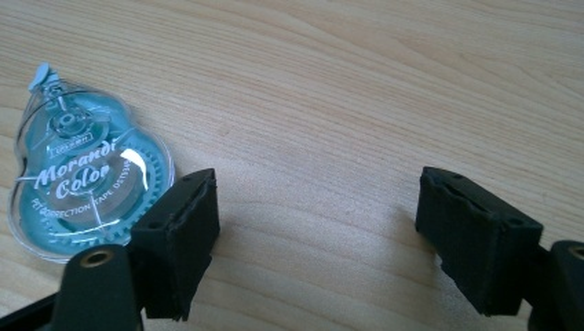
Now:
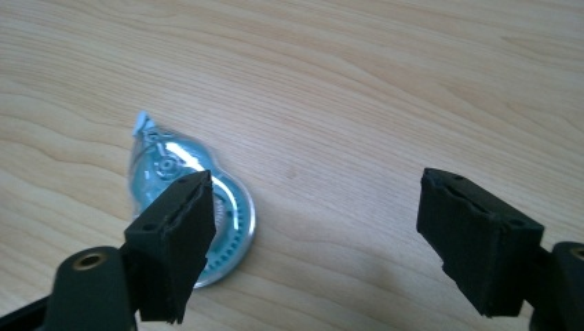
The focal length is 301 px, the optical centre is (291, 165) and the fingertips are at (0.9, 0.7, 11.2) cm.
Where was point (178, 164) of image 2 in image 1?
[82, 118]
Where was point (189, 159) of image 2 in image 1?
[98, 114]
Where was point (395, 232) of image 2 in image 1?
[341, 187]
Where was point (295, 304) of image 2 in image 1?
[221, 273]
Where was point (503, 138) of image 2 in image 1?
[457, 88]
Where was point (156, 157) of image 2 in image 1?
[55, 112]
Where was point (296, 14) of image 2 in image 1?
out of view
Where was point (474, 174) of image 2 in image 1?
[427, 124]
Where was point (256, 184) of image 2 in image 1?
[181, 142]
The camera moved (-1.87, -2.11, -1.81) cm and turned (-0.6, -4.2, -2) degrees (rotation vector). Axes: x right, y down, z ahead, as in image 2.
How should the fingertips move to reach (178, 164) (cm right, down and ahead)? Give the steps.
In image 1: (82, 118)
Lens distortion: small
Without the rotation = (82, 118) rotated by (0.6, 4.2, 2) degrees = (115, 110)
Shift in x = 115 − 178 = -63 px
Pixels from centre = 115 − 291 = -176 px
Depth = (focal length × move right − pixels from centre × move ahead) / shift = (301 × (-1.87) − (-176) × (-1.81)) / (-63) = (-562.87 − 318.56) / (-63) = -881.43 / (-63) = 14.0 cm
Right of the camera = (x − centre x) × depth / focal length = (178 − 291) × 14.0 / 301 = -5.3 cm
Down from the camera = (y − centre y) × depth / focal length = (164 − 165) × 14.0 / 301 = 0.0 cm
Offset = (right, down, depth) − fingertips = (-5.3, 0.0, 14.0) − (0.9, 0.7, 11.2) = (-6.2, -0.7, 2.8) cm
Between the fingers? no
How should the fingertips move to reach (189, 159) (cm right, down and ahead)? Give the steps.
In image 1: (98, 114)
Lens distortion: small
Without the rotation = (98, 114) rotated by (0.6, 4.2, 2) degrees = (129, 107)
Shift in x = 129 − 189 = -60 px
Pixels from centre = 129 − 291 = -162 px
Depth = (focal length × move right − pixels from centre × move ahead) / shift = (301 × (-1.87) − (-162) × (-1.81)) / (-60) = (-562.87 − 293.22) / (-60) = -856.09 / (-60) = 14.3 cm
Right of the camera = (x − centre x) × depth / focal length = (189 − 291) × 14.3 / 301 = -4.8 cm
Down from the camera = (y − centre y) × depth / focal length = (159 − 165) × 14.3 / 301 = -0.3 cm
Offset = (right, down, depth) − fingertips = (-4.8, -0.3, 14.3) − (0.9, 0.7, 11.2) = (-5.7, -1.0, 3.1) cm
Between the fingers? no
